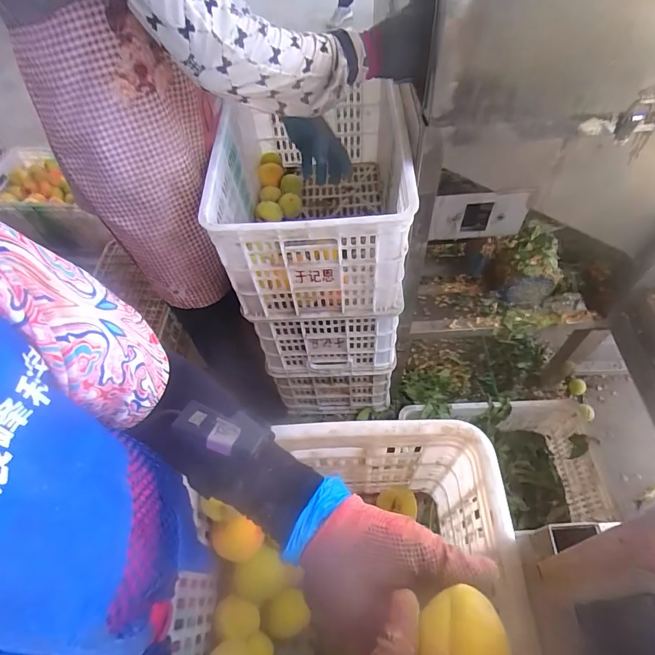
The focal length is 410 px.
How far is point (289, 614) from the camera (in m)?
0.527
